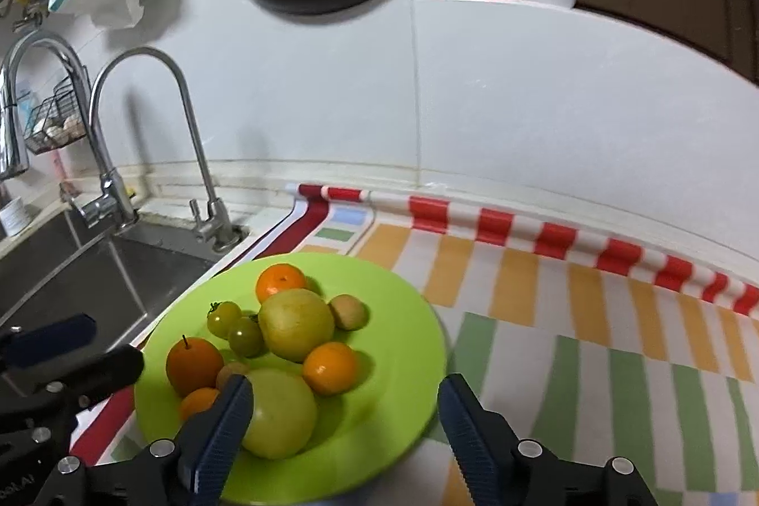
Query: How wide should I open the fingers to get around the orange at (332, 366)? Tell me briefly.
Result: Width-wise, the orange at (332, 366) comes in at 1.3 inches.
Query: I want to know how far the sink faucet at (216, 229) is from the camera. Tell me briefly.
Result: The depth of the sink faucet at (216, 229) is 15.6 inches.
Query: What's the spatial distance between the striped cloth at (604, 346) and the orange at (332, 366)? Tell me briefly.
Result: The striped cloth at (604, 346) and the orange at (332, 366) are 8.5 inches apart.
